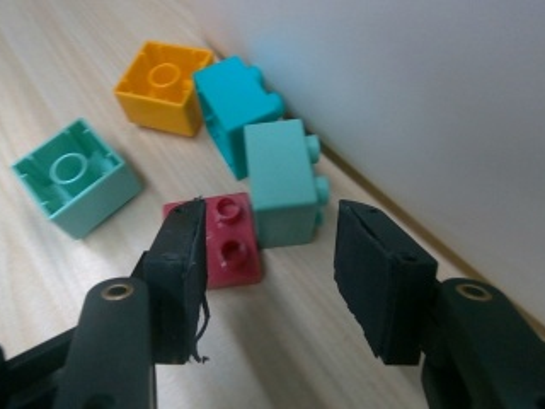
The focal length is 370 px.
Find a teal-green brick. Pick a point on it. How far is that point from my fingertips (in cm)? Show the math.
Where the fingertips would meet: at (268, 225), depth ≈ 11.2 cm
Teal-green brick: at (288, 191), depth ≈ 11.0 cm
Ahead = object depth - fingertip depth = 11.0 - 11.2 = -0.2 cm
Right of the fingertips ≈ 0.6 cm
Down from the fingertips ≈ -1.0 cm
Total distance = √(ahead² + right² + down²) = √((-0.2)² + 0.6² + (-1.0)²) = 1.2 cm
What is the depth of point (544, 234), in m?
0.081
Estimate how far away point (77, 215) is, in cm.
12.9
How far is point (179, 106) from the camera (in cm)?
14.1
